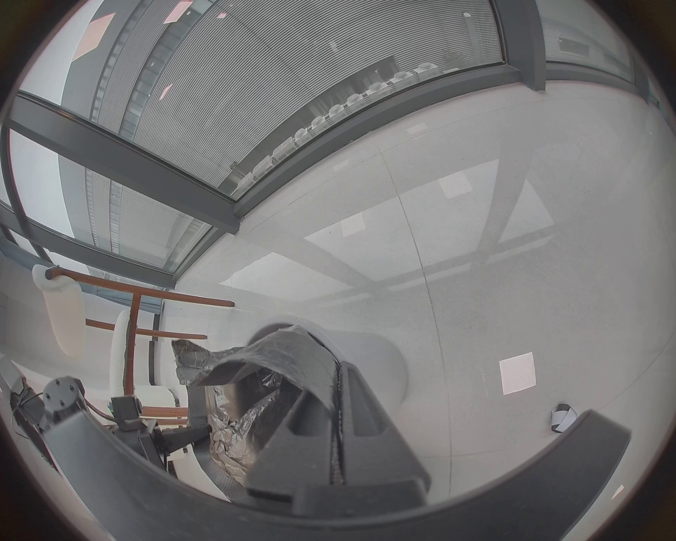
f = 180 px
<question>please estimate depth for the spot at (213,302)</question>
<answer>~64.5 cm</answer>
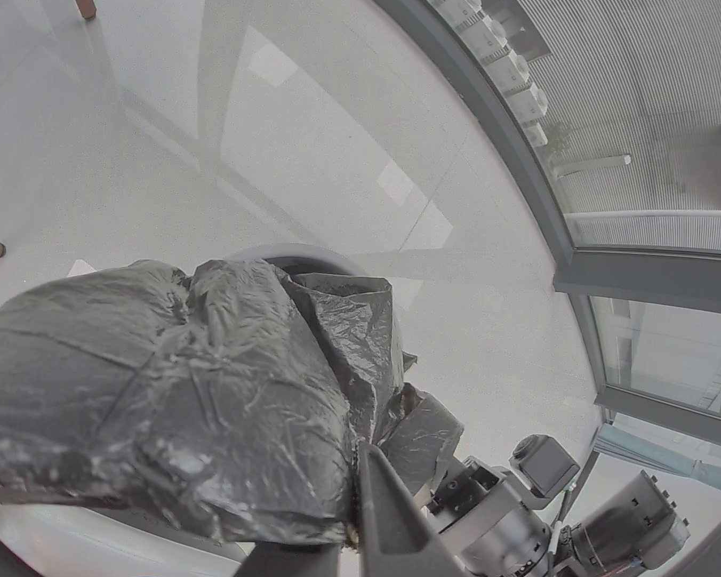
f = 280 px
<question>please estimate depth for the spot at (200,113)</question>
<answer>~34.8 cm</answer>
